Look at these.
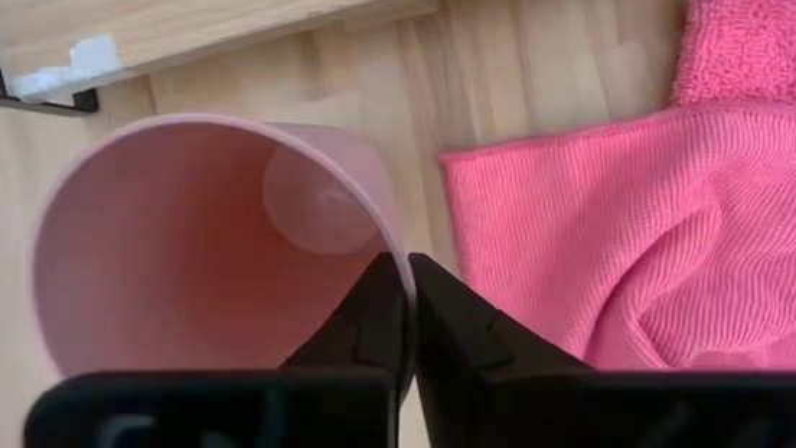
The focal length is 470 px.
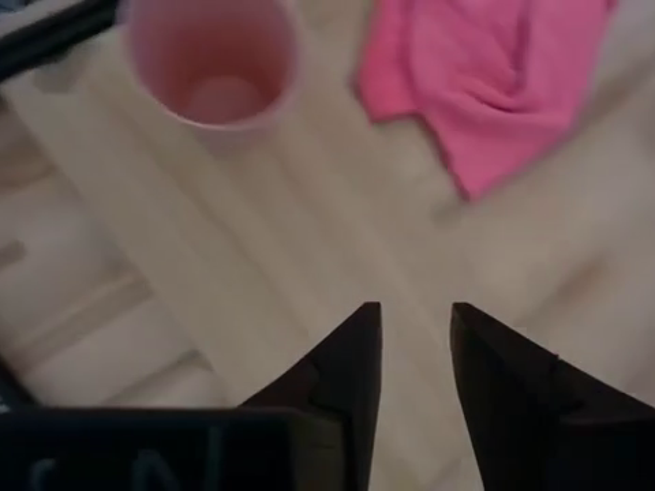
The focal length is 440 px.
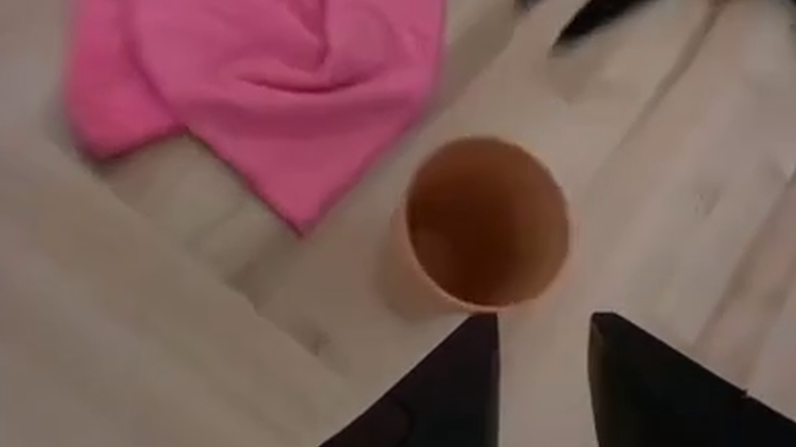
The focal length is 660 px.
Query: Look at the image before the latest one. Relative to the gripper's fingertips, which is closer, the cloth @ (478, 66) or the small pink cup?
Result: The small pink cup.
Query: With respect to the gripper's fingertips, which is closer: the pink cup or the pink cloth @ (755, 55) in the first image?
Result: The pink cup.
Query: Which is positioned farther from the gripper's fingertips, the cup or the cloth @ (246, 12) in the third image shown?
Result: The cloth.
